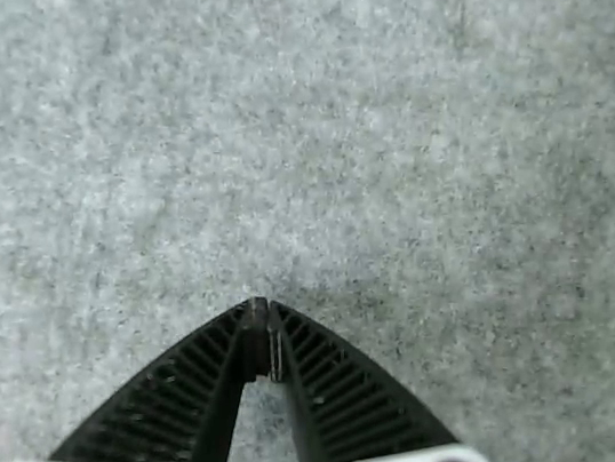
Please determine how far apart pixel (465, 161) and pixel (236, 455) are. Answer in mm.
about 92 millimeters

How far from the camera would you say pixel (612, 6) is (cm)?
about 12.8 centimeters

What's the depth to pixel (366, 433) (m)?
about 0.083 meters

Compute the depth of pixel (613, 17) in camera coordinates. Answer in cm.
about 12.7 centimeters

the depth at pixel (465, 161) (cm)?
about 12.9 centimeters

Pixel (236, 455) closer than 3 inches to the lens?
no

